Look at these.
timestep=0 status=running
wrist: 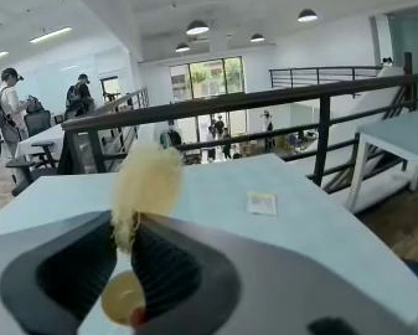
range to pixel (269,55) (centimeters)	654
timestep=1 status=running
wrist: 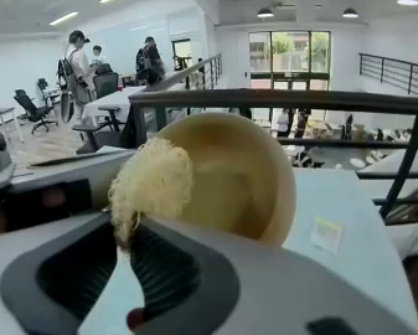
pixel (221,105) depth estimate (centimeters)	86
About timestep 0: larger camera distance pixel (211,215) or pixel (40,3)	pixel (40,3)
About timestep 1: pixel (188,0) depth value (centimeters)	365
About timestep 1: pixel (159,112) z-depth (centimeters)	92
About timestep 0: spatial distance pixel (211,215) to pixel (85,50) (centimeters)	546
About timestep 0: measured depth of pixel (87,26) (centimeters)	323
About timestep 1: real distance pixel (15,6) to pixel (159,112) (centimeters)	612
